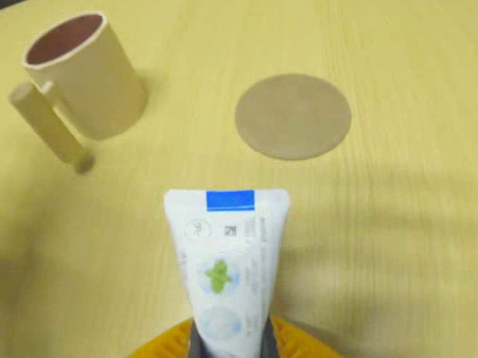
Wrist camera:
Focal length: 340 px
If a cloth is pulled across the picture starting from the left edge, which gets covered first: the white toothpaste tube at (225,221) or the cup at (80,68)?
the cup
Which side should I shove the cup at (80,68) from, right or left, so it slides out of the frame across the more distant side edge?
left
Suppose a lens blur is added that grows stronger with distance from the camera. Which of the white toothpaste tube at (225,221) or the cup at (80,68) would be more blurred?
the cup
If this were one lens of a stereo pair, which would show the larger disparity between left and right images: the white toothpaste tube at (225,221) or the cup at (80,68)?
the white toothpaste tube
